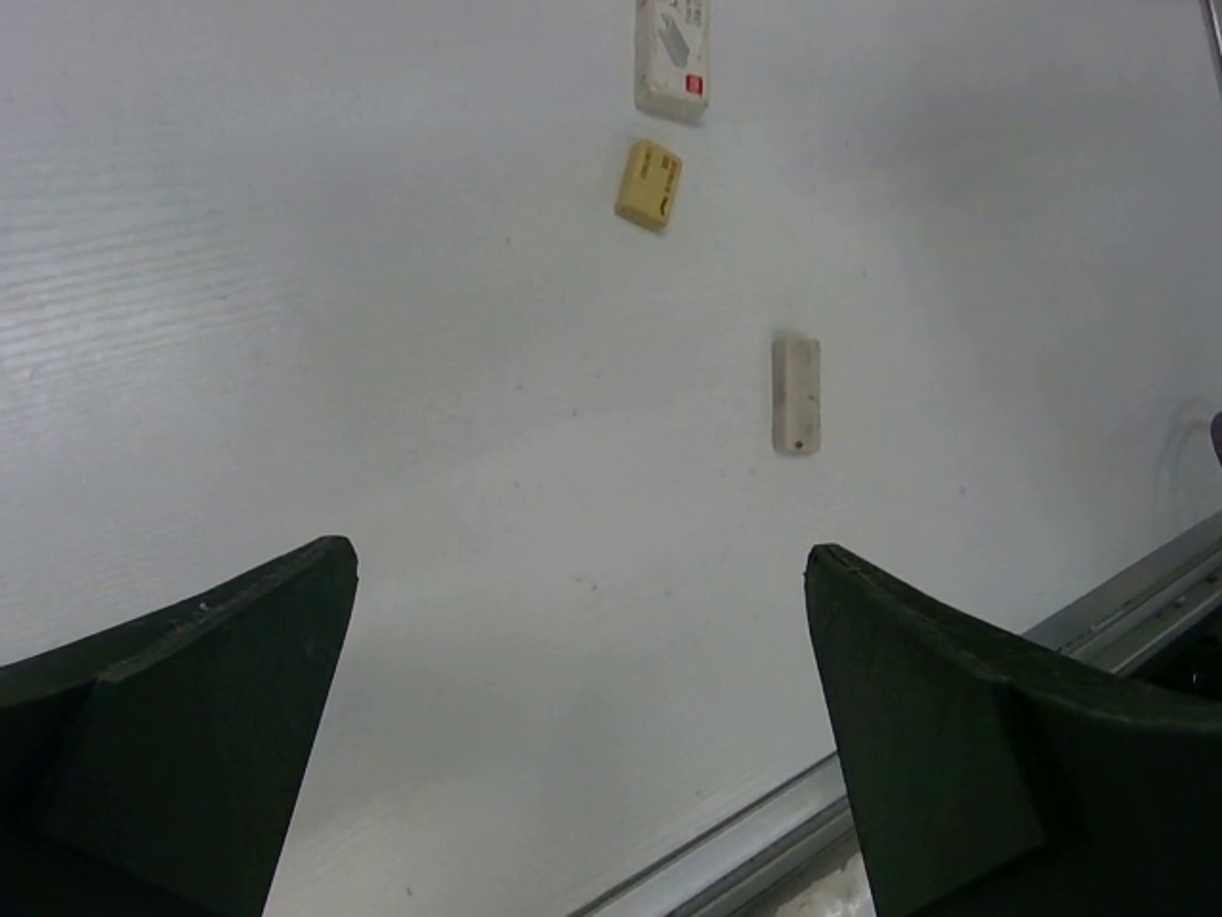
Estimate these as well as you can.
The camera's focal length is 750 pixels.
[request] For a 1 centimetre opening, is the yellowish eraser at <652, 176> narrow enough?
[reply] No.
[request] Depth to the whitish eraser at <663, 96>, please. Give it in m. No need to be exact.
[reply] 0.33
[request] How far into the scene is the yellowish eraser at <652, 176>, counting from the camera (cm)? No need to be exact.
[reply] 32
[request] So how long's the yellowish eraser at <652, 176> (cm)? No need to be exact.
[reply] 4
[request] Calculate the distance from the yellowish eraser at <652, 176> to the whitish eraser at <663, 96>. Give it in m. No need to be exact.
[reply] 0.04
